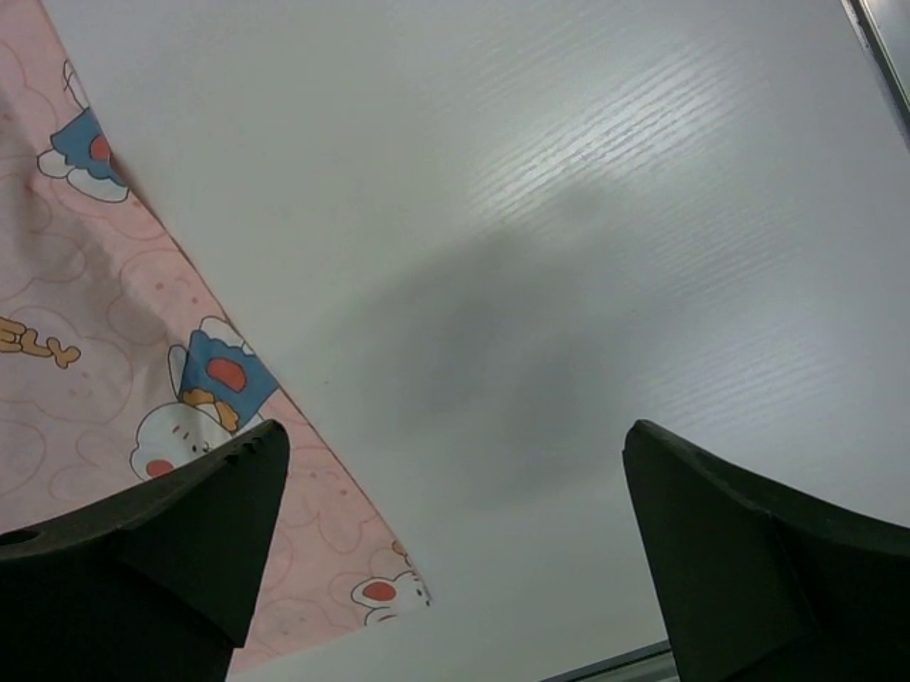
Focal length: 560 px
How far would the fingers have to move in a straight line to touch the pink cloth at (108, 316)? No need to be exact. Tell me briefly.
26 cm, roughly.
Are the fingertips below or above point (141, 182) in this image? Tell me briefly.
In the image, the fingertips are below point (141, 182).
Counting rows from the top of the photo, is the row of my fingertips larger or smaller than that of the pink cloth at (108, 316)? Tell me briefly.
The row number is larger for the fingertips.
